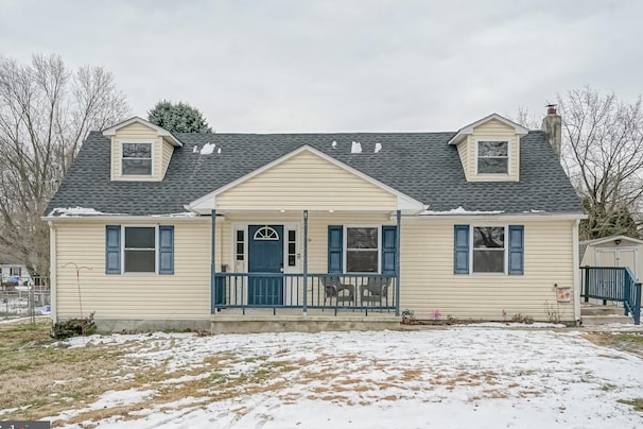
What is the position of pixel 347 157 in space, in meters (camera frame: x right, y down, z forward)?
(0.75, -1.64, 14.30)

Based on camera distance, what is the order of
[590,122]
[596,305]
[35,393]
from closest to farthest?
[35,393] → [596,305] → [590,122]

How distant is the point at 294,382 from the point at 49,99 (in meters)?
29.7

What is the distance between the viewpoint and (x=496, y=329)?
11.4 metres

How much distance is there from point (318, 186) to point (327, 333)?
336 cm

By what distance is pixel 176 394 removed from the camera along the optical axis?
6.67m

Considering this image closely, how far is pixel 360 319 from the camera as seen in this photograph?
11.4 metres

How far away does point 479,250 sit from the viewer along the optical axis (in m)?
12.4

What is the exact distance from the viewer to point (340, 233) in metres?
12.6

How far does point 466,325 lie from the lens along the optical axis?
12.0 meters

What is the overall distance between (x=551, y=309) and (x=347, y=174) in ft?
20.1

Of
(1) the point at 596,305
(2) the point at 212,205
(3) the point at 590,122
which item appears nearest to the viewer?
(2) the point at 212,205

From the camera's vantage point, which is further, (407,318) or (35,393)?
(407,318)

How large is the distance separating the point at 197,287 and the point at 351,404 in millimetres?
7147

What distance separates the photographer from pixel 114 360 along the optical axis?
9.06 metres

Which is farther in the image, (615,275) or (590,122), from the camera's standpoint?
(590,122)

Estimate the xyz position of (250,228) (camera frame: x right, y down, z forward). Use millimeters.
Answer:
(-1836, 373, 12775)

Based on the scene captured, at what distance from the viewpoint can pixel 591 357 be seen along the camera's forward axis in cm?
853

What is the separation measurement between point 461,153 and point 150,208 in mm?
8550

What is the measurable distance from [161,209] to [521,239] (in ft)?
29.8

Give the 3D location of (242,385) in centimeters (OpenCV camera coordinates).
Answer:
(-113, 245, 701)

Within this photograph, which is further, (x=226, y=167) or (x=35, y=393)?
(x=226, y=167)

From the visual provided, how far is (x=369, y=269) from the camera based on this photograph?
41.3ft
